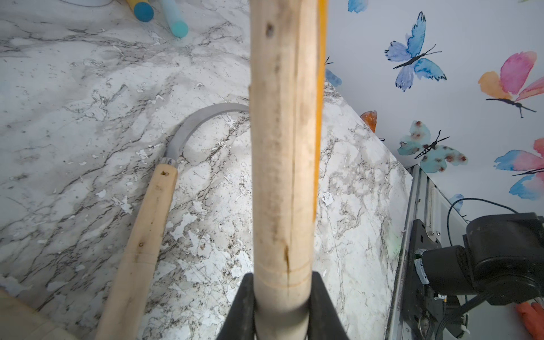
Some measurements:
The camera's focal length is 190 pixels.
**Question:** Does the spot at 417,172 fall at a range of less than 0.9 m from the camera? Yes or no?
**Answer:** yes

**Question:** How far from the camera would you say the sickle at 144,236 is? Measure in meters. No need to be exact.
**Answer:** 0.15

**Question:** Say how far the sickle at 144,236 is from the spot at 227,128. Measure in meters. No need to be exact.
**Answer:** 0.16

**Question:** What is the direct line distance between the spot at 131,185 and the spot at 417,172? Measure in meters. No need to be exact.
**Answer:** 0.61

